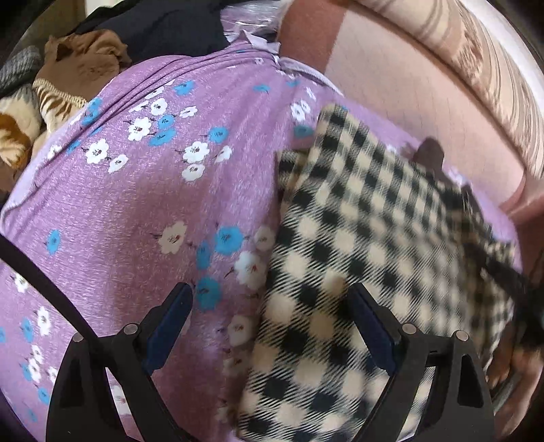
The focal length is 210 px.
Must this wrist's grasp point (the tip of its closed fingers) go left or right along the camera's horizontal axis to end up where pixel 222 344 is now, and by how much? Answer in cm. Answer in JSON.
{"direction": "left", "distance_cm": 3.2}

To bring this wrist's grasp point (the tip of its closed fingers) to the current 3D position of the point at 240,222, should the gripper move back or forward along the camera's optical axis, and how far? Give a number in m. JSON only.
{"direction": "forward", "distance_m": 0.029}

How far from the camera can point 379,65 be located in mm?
236

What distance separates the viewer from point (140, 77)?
0.563 ft

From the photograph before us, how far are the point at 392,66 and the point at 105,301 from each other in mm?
477

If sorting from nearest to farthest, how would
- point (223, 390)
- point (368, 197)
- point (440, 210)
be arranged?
point (223, 390), point (368, 197), point (440, 210)

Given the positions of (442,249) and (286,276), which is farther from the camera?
(442,249)

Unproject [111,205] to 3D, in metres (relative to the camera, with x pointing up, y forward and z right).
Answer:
(0.018, 0.137, -0.134)

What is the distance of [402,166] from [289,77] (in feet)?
0.769

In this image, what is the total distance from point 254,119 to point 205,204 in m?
0.114

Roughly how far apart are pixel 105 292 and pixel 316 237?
15.8cm

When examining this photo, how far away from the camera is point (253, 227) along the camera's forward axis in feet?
0.527

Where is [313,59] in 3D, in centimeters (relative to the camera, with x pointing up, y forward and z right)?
(29.1, 27.1, 7.4)

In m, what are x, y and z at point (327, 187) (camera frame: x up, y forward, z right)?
(0.027, 0.141, 0.040)

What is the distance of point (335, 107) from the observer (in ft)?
0.490

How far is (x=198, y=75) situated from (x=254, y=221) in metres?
0.208

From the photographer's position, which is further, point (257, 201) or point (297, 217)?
point (257, 201)

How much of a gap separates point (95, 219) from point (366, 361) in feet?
0.749

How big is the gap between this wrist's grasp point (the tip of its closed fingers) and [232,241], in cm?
4.3

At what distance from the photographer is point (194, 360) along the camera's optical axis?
113 mm

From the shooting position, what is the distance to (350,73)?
0.269 m

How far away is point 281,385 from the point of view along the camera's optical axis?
90mm

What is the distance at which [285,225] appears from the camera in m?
0.129

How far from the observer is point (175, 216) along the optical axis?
14.9 cm

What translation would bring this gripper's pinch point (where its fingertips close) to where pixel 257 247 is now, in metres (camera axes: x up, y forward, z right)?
(0.019, 0.024, -0.009)

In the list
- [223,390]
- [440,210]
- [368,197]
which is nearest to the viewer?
[223,390]

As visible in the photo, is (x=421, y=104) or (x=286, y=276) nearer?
(x=286, y=276)
